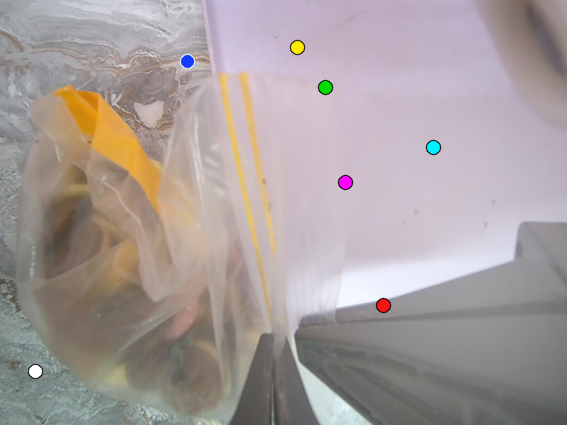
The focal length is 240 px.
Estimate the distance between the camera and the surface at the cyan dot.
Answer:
6.4 inches
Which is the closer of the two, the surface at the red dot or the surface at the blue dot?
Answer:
the surface at the red dot
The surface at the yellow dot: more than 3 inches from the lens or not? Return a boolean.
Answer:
true
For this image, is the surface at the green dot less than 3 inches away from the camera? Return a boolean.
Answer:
false
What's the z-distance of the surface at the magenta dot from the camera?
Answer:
6.4 inches
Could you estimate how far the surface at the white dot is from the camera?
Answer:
6.3 inches
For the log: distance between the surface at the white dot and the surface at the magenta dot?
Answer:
9.7 inches
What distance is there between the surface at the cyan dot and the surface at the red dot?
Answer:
4.9 inches
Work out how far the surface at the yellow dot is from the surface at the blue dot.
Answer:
3.1 inches
